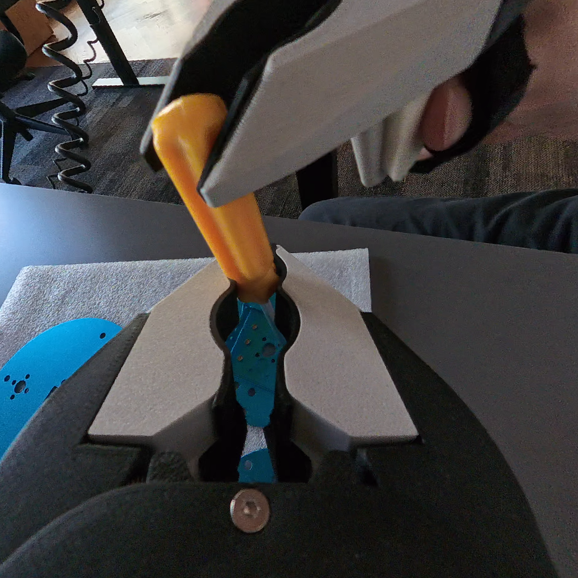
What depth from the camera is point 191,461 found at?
0.246ft

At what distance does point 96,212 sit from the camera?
28.1 centimetres

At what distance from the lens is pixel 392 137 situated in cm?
9.1

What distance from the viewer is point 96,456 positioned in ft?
0.194

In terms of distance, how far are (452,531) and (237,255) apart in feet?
0.235

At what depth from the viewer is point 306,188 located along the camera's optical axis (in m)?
0.740

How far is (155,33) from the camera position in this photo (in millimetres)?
2171

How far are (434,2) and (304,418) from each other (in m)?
0.079

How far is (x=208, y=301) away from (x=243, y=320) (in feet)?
0.333

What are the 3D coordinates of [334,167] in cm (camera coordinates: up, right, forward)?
(25.3, 8.9, 69.2)

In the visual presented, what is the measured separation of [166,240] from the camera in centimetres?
24.9

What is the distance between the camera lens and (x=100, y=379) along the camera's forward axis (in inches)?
2.87

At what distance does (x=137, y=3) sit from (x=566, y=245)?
11.511 feet

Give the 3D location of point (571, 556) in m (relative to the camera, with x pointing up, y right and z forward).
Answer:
(-0.100, 0.104, 0.136)

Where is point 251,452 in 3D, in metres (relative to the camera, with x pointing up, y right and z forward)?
(-0.081, -0.020, 0.165)

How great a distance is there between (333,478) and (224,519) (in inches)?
0.77

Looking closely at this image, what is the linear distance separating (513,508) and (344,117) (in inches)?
2.84

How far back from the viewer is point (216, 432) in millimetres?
73
